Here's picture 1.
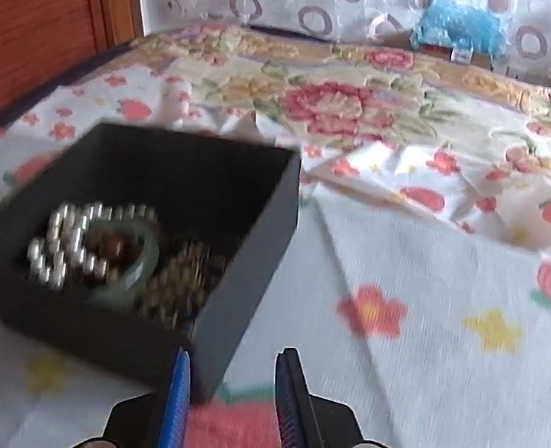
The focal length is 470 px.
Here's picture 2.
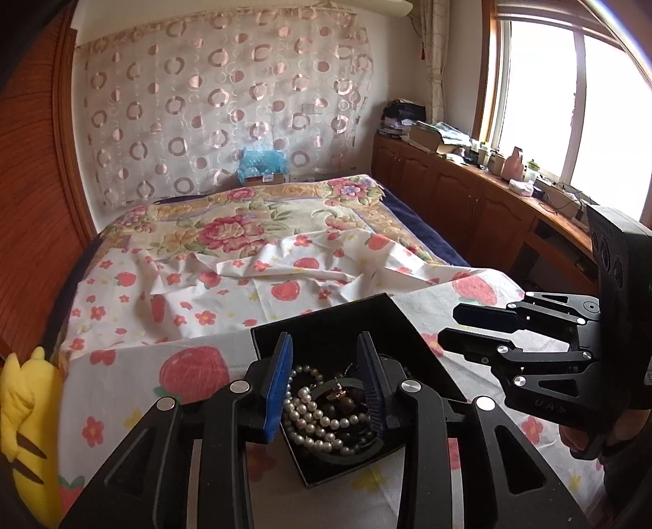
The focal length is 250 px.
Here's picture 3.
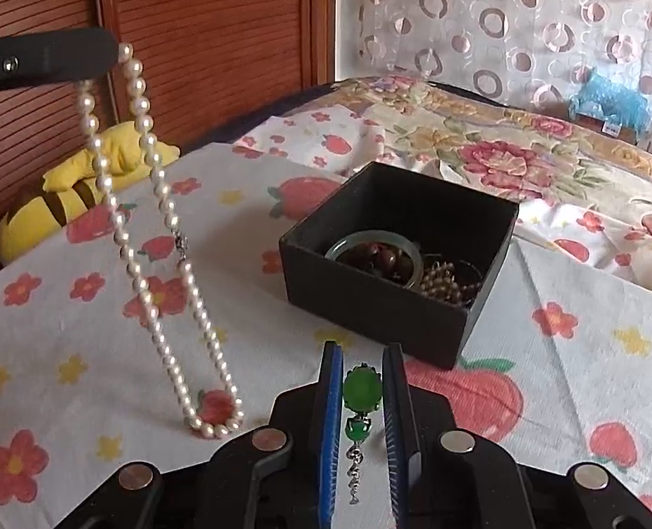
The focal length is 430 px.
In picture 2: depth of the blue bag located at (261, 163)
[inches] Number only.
67.6
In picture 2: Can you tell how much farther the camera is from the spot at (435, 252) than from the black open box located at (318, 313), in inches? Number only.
27.5
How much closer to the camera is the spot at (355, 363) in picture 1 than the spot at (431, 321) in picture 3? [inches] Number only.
1.2
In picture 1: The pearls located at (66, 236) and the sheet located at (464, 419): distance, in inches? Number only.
8.4
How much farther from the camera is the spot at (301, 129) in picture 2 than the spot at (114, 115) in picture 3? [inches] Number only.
32.2
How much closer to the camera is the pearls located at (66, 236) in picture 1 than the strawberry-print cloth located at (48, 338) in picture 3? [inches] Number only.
2.3
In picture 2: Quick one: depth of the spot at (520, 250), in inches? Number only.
39.7
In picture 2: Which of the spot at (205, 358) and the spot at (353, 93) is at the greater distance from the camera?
spot at (353, 93)
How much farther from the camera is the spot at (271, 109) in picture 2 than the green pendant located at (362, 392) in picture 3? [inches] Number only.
56.0
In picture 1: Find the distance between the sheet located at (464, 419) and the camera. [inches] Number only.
7.2
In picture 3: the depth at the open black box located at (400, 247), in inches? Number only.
12.0
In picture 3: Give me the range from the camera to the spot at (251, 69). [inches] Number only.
46.0
